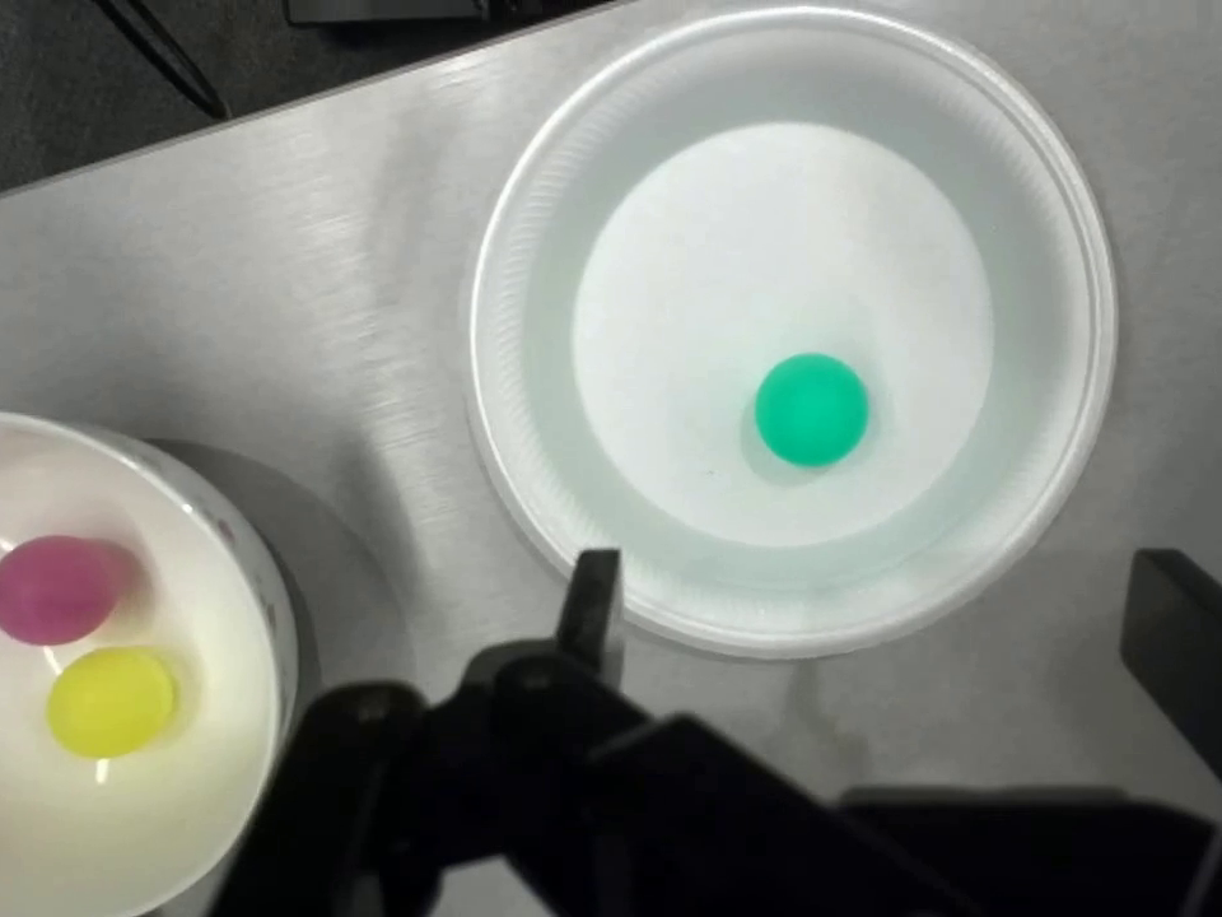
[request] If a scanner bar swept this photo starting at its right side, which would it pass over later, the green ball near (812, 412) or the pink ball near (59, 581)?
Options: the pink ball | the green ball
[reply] the pink ball
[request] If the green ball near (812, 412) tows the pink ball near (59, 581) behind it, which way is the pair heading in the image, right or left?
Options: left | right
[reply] right
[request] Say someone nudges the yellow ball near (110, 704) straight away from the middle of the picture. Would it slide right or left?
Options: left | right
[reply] left
